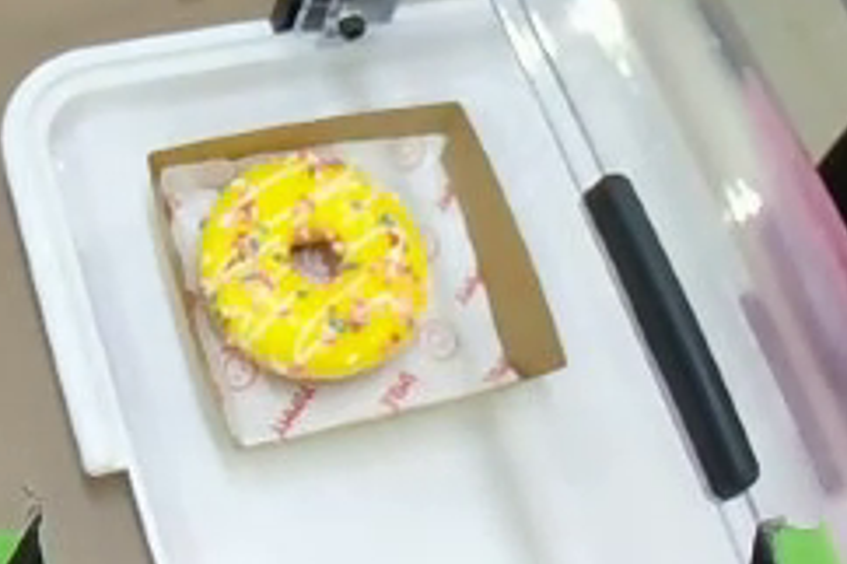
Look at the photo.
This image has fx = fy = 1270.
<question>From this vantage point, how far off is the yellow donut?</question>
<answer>around 50.0 cm</answer>
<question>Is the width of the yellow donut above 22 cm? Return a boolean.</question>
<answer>false</answer>
